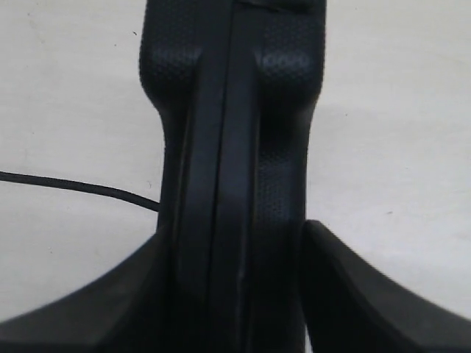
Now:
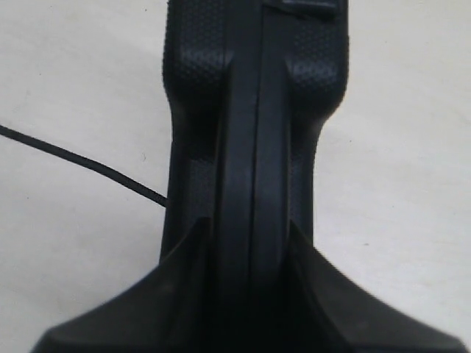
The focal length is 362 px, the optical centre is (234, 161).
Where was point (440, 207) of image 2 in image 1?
[459, 158]
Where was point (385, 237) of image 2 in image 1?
[408, 201]
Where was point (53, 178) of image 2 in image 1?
[69, 212]
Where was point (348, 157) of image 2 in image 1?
[352, 129]
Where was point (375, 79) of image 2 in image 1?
[363, 44]
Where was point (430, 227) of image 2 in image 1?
[453, 181]
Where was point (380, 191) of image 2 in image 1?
[393, 155]
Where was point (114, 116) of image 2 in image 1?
[113, 141]
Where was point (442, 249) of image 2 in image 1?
out of view
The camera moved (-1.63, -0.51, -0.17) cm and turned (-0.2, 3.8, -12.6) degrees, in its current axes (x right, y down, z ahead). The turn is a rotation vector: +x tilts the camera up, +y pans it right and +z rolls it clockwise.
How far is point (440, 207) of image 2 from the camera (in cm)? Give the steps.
Match in image 1: (459, 158)
Lens distortion: small
Without the rotation = (459, 158) rotated by (0.2, -3.8, 12.6) degrees = (423, 202)
Shift in x = 423 - 440 = -17 px
Pixels from centre = 423 - 234 = 189 px
Depth = (focal length * move right - pixels from centre * move ahead) / shift = (362 * (-1.63) - 189 * (-0.17)) / (-17) = (-590.06 - (-32.13)) / (-17) = -557.93 / (-17) = 32.8 cm
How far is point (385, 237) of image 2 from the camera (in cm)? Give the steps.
Match in image 1: (408, 201)
Lens distortion: small
Without the rotation = (408, 201) rotated by (0.2, -3.8, 12.6) degrees = (367, 232)
Shift in x = 367 - 385 = -18 px
Pixels from centre = 367 - 234 = 133 px
Depth = (focal length * move right - pixels from centre * move ahead) / shift = (362 * (-1.63) - 133 * (-0.17)) / (-18) = (-590.06 - (-22.61)) / (-18) = -567.45 / (-18) = 31.5 cm
